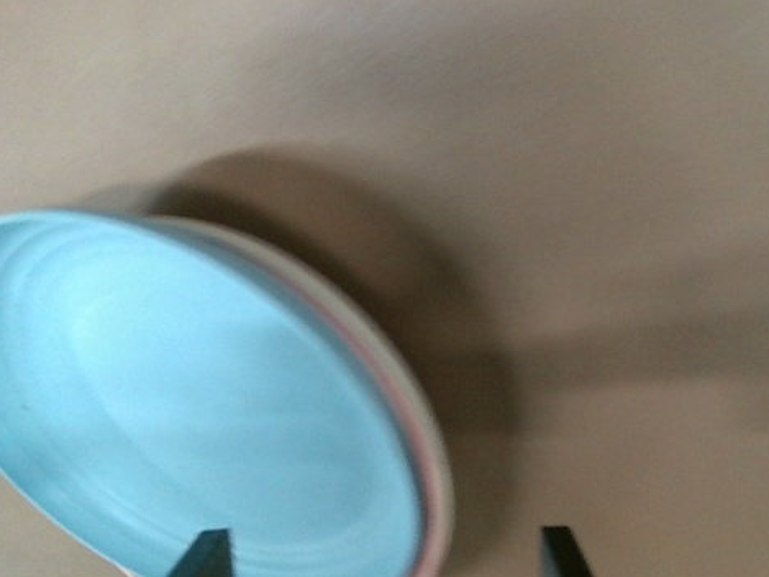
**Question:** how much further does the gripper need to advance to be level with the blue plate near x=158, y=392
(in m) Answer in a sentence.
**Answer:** Looking down the gripper's axis, the fingertips are behind the blue plate near x=158, y=392 by 0.099m.

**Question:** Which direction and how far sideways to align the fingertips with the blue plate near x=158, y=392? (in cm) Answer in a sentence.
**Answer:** The sideways correction needed to align the end effector with the blue plate near x=158, y=392 is 10.0cm to the left.

